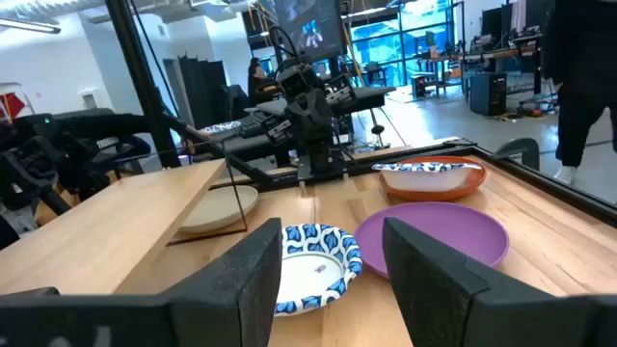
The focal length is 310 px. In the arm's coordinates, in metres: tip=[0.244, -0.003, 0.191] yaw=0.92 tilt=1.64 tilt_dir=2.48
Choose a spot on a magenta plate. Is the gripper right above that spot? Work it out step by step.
Magenta plate: at (459, 226)
Spot straight below the gripper: below the image
Offset right in the image ≈ 0.183 m
Offset up in the image ≈ 0.316 m
Image right, in the arm's axes = (cos(yaw), sin(yaw)) = (cos(0.92), sin(0.92)) = (0.606, 0.796)
Image up, in the arm's axes = (-sin(yaw), cos(yaw)) = (-0.796, 0.606)
Move = offset right * image right + offset up * image up = 0.183 * (0.606, 0.796) + 0.316 * (-0.796, 0.606) = (-0.141, 0.337) m
New position = tip + move = (0.244, -0.003) + (-0.141, 0.337) = (0.103, 0.334) m
Distance to move = sqrt((-0.141)^2 + 0.337^2) = 0.365 m
Lined up (within 0.02 m)? 0.365 >= 0.02, so no
